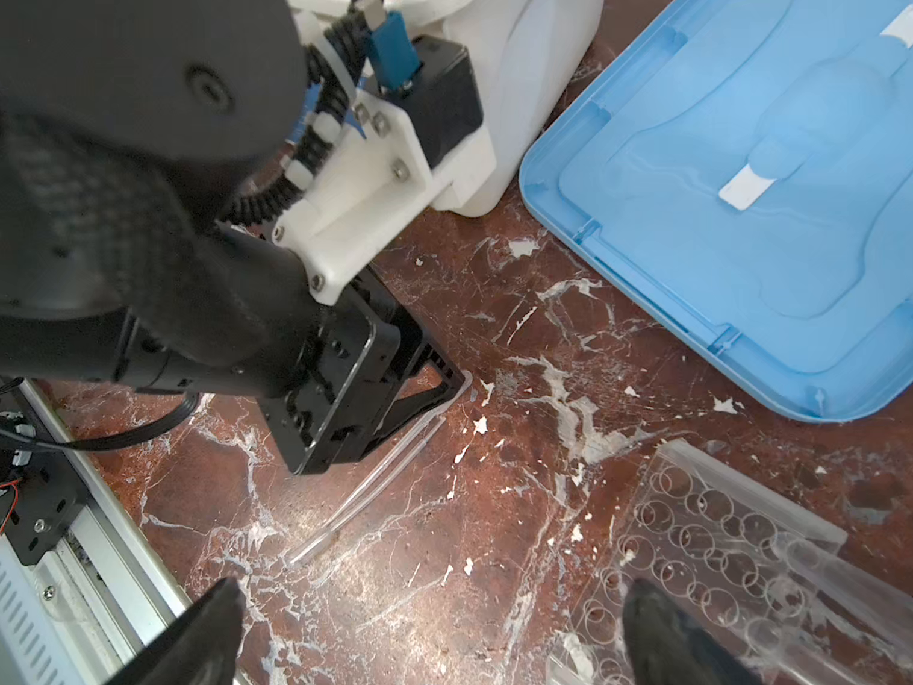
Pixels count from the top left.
> Quick one: gripper-relative move to the blue plastic lid, all three components?
22.4 centimetres to the right, 7.2 centimetres up and 21.4 centimetres forward to reach the blue plastic lid.
